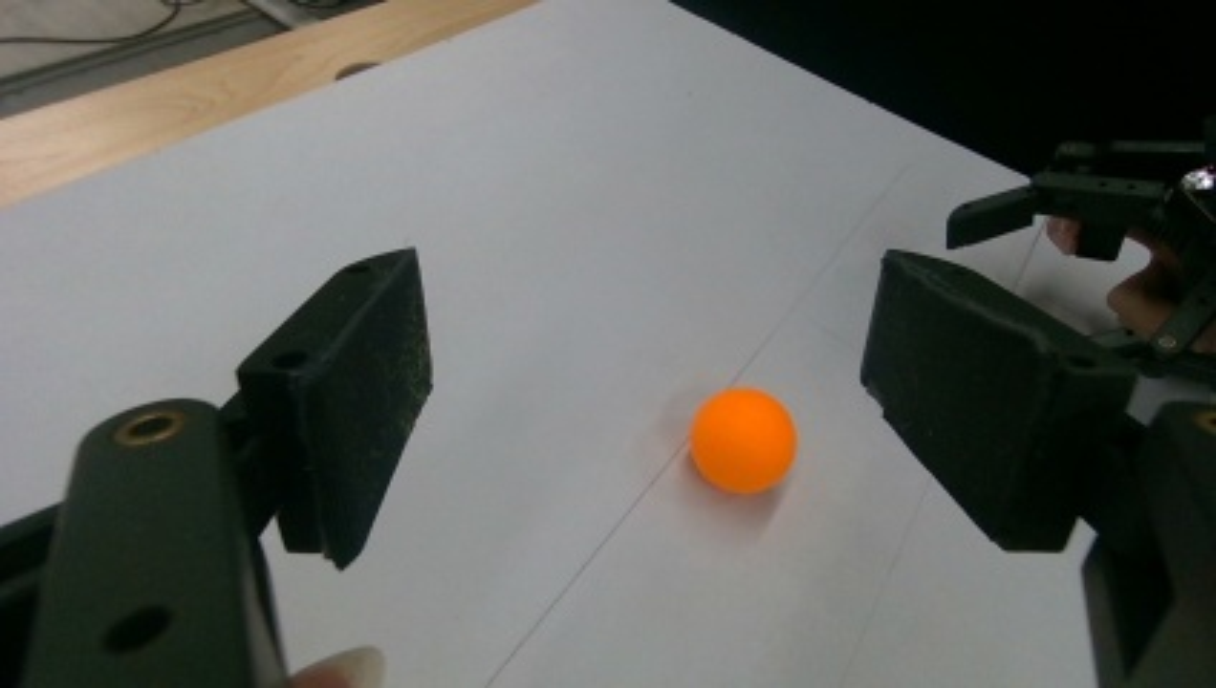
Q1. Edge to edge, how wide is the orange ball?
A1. roughly 0.04 m

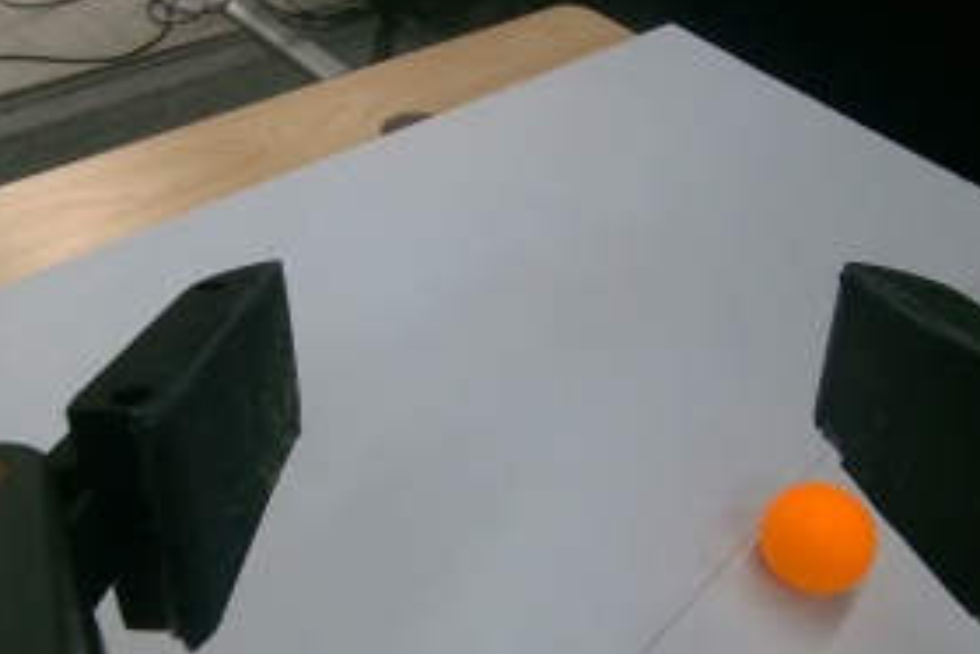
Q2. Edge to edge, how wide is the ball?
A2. roughly 0.04 m

